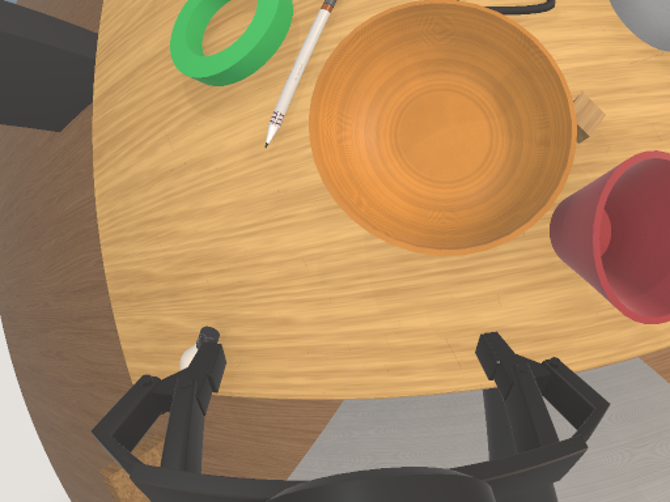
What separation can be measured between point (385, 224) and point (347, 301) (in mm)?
72

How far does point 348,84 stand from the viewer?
193mm

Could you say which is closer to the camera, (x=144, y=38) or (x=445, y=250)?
(x=445, y=250)

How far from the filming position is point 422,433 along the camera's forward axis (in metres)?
0.680

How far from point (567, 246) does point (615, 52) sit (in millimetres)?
160

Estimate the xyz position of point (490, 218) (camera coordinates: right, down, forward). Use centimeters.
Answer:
(8.6, -1.8, 17.7)

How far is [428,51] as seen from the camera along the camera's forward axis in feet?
0.607

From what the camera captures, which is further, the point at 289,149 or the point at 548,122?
the point at 289,149

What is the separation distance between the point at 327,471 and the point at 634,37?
2.615 ft

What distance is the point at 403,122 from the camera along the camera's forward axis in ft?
0.681

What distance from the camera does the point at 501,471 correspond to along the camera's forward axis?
0.068 metres

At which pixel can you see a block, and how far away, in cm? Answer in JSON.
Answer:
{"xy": [586, 117], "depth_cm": 15.3}

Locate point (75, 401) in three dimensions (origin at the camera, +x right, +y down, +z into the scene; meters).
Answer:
(-1.971, 1.147, 1.895)

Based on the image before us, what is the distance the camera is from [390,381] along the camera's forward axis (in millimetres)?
229

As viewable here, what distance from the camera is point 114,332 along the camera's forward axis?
1557mm

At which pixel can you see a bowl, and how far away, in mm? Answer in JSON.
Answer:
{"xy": [442, 127], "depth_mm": 200}

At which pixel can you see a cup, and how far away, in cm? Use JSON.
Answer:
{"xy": [622, 235], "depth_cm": 15.4}

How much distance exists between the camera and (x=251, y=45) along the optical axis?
0.218 metres

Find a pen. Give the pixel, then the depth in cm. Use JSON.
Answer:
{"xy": [299, 68], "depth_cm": 22.4}

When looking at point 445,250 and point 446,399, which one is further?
point 446,399

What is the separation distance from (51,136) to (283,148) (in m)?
2.557
